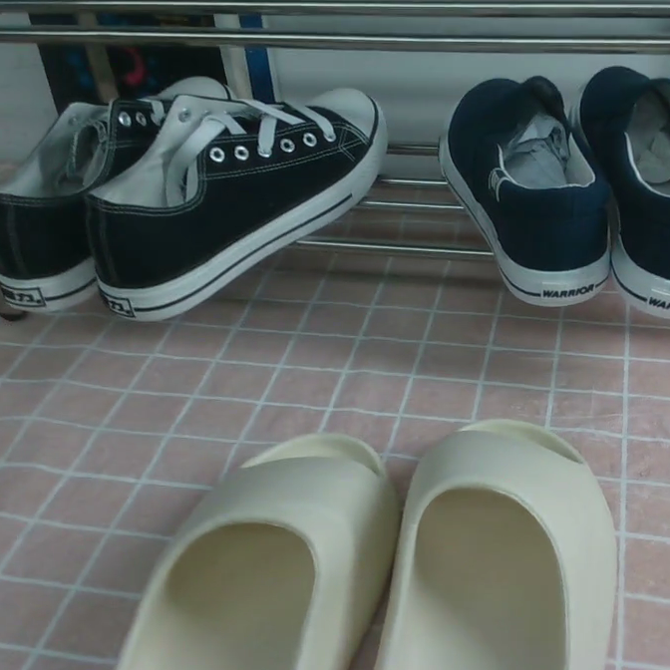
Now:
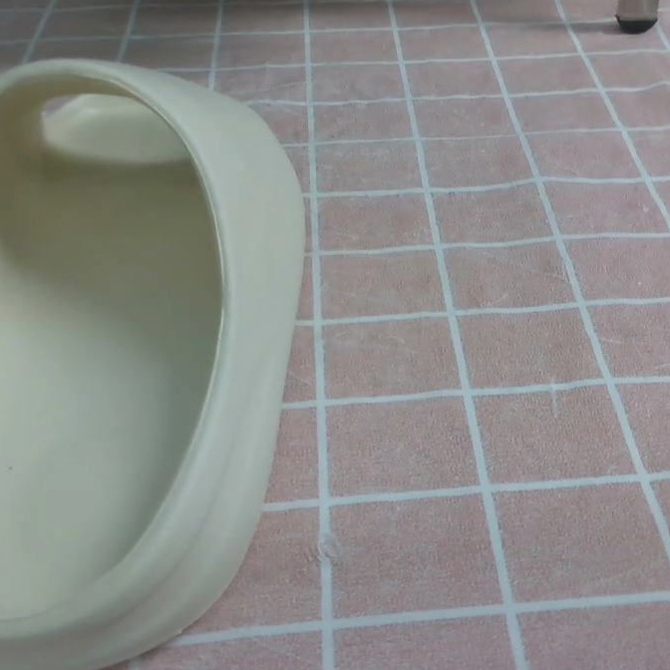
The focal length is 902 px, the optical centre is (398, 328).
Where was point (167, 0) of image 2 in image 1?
[519, 312]
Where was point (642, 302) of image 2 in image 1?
out of view
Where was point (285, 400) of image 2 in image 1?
out of view
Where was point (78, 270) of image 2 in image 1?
[460, 592]
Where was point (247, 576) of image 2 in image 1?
out of view
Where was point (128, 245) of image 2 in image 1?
[493, 575]
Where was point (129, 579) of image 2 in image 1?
out of view
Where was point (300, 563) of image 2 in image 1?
out of view
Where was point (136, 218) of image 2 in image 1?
[500, 554]
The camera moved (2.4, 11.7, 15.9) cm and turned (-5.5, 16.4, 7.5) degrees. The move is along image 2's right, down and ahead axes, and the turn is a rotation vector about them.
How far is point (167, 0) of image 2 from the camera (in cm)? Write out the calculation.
In image 1: (519, 312)
Lens distortion: small
With the camera's turn undone = (519, 312) rotated by (5.5, -16.4, -7.5) degrees = (251, 226)
Disparity in y = 226 - 0 = 226 px
Pixels from centre = 226 - 328 = -102 px
Depth = (focal length * move down - pixels from centre * move ahead) / disparity = (902 * 11.7 - (-102) * 15.9) / 226 = (10553.4 - (-1621.8)) / 226 = 12175.2 / 226 = 53.9 cm
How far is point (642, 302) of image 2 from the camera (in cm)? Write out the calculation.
In image 1: out of view, so can't triangulate
Depth ≈ 34.3 cm
